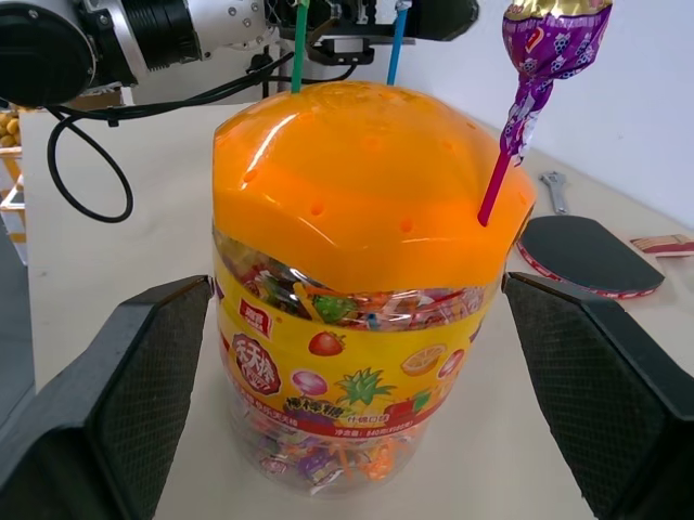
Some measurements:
> Estimate how far from the lens the spot at pixel column 447, row 286 is.
a. 20.8 centimetres
b. 13.4 centimetres
c. 8.6 centimetres
b
> If you stretched a string from the spot at pixel column 189, row 28 straight to the spot at pixel column 431, row 317, how long would it be?
a. 273.4 centimetres
b. 57.6 centimetres
c. 125.5 centimetres
d. 26.4 centimetres
d
> Give the depth of the spot at pixel column 502, row 238 relative to the camera.
a. 13.2 centimetres
b. 36.2 centimetres
c. 59.8 centimetres
d. 21.9 centimetres
a
